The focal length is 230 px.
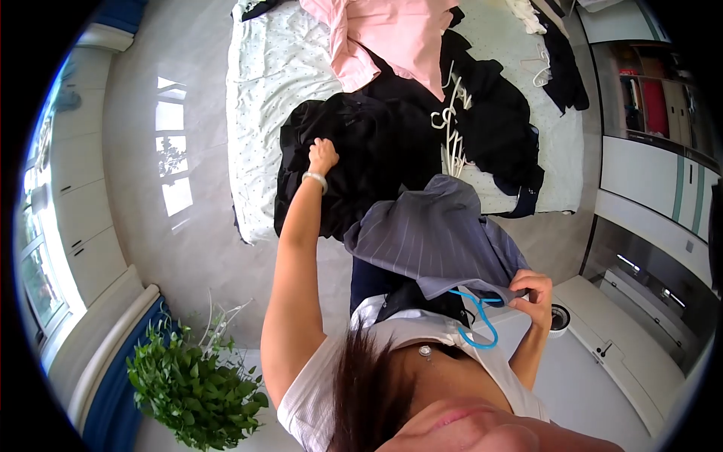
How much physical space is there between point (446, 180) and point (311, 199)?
526mm

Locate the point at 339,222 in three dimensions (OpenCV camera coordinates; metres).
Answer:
(-0.116, -0.052, 0.770)

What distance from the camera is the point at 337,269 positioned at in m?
1.348

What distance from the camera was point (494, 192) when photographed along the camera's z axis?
87.7cm

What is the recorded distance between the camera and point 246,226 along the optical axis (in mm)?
777

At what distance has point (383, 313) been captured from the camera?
529 mm

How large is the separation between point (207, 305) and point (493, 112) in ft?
6.542

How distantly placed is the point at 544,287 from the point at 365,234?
1.133 feet

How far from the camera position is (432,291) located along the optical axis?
327mm

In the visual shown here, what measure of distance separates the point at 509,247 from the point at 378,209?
1.095 ft

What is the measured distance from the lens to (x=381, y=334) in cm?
23.2

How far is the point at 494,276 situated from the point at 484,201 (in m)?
0.579

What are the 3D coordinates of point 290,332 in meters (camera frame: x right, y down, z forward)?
(-0.088, 0.100, 0.220)

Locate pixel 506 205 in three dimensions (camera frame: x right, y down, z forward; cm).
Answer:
(58.9, -14.6, 90.7)

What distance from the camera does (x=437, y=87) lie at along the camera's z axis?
0.619 metres

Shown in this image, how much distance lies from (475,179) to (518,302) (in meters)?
0.659

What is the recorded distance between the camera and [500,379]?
213 millimetres

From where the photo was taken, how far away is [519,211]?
920 mm
